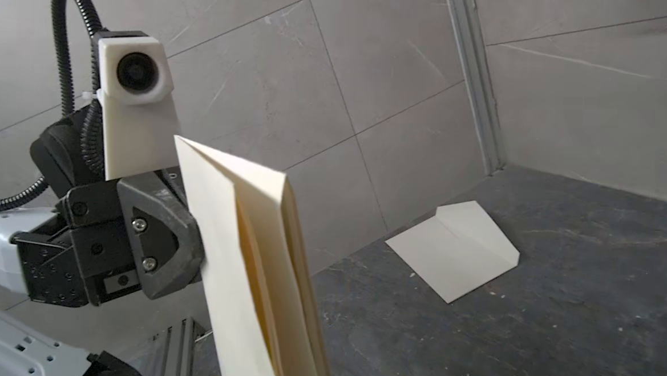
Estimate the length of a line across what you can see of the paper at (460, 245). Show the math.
Physical size: about 13.7 cm
Edges: (417, 274), (495, 224)
Size in the image = sqrt((495 - 417)^2 + (274 - 224)^2) = 93 px
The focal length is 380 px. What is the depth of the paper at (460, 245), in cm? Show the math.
Distance = focal length * physical size / size in the image = 380 * 13.7 / 93 = 56.0 cm
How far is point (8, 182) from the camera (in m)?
0.636
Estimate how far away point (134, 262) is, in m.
0.235
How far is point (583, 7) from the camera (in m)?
0.558
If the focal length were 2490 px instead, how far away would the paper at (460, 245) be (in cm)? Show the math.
Distance = focal length * physical size / size in the image = 2490 * 13.7 / 93 = 366.8 cm
